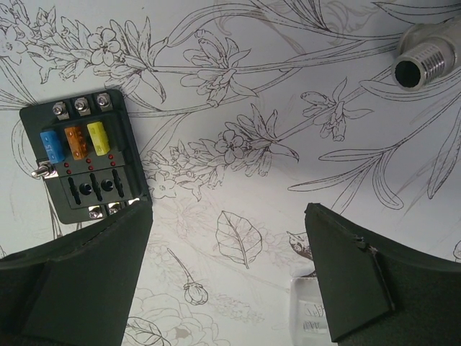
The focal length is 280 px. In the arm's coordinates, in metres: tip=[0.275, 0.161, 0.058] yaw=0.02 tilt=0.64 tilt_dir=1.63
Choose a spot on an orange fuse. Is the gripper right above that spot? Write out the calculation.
Orange fuse: pixel (77, 143)
Where the gripper would land: (227, 182)
Offset right in the picture ≈ -0.087 m
Offset up in the picture ≈ 0.031 m
Picture right, in the arm's axes = (cos(yaw), sin(yaw)) = (cos(0.02), sin(0.02)) = (1.000, 0.020)
Picture up, in the arm's axes = (-sin(yaw), cos(yaw)) = (-0.020, 1.000)
Move = offset right · picture right + offset up · picture up = -0.087 · (1.000, 0.020) + 0.031 · (-0.020, 1.000) = (-0.088, 0.029) m
Target = tip + move = (0.275, 0.161) + (-0.088, 0.029) = (0.187, 0.190) m
Distance to move = √((-0.088)² + 0.029²) = 0.093 m
Lined up (within 0.02 m)? 0.093 ≥ 0.02, so no
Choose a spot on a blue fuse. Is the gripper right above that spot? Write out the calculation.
Blue fuse: pixel (50, 140)
Where the gripper would land: (227, 182)
Offset right in the picture ≈ -0.103 m
Offset up in the picture ≈ 0.033 m
Picture right, in the arm's axes = (cos(yaw), sin(yaw)) = (cos(0.02), sin(0.02)) = (1.000, 0.020)
Picture up, in the arm's axes = (-sin(yaw), cos(yaw)) = (-0.020, 1.000)
Move = offset right · picture right + offset up · picture up = -0.103 · (1.000, 0.020) + 0.033 · (-0.020, 1.000) = (-0.104, 0.031) m
Target = tip + move = (0.275, 0.161) + (-0.104, 0.031) = (0.171, 0.192) m
Distance to move = √((-0.104)² + 0.031²) = 0.109 m
Lined up (within 0.02 m)? 0.109 ≥ 0.02, so no
